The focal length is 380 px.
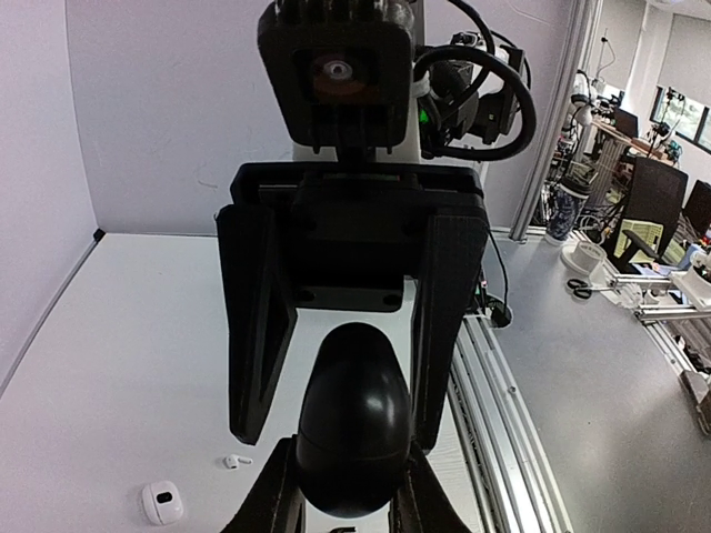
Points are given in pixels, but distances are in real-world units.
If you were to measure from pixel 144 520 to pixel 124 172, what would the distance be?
699 mm

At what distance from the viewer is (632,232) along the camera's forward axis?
145.5 centimetres

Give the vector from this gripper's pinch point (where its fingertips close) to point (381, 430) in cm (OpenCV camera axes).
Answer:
(0.7, -2.1, -2.8)

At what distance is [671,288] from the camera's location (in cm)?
79.2

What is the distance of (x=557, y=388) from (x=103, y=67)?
1.039m

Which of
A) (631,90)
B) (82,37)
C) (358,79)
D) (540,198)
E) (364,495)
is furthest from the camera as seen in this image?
(631,90)

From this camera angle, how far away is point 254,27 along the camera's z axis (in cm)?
59.8

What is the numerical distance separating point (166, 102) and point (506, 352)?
0.799m

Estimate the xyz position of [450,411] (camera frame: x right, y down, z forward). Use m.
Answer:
(0.153, 0.220, 0.505)

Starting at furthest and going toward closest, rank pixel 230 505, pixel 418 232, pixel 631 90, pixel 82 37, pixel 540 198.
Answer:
pixel 631 90
pixel 540 198
pixel 82 37
pixel 230 505
pixel 418 232

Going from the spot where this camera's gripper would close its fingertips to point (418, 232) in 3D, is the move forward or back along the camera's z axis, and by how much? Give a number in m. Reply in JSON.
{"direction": "forward", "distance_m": 0.044}

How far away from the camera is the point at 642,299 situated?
71.7 centimetres

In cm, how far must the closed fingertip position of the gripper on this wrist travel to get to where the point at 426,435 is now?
2.6

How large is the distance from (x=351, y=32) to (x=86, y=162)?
0.889m

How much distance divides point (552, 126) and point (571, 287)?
1.220ft

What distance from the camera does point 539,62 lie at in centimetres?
66.2

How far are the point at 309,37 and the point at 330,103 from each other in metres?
0.024

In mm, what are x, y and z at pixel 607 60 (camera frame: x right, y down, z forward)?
(2889, -2197, 3071)

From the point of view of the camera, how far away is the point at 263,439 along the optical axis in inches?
17.53

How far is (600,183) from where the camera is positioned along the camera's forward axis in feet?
8.812

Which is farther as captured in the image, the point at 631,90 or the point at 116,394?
the point at 631,90

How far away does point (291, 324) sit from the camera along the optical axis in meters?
0.167

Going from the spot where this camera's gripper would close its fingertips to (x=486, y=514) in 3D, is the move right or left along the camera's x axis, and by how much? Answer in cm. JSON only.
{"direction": "right", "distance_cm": 17.5}

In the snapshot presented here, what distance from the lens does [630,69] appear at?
3391 millimetres

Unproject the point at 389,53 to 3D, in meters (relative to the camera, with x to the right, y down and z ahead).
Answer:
(0.011, -0.049, 0.080)

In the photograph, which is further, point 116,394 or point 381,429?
point 116,394

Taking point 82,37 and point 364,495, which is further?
point 82,37
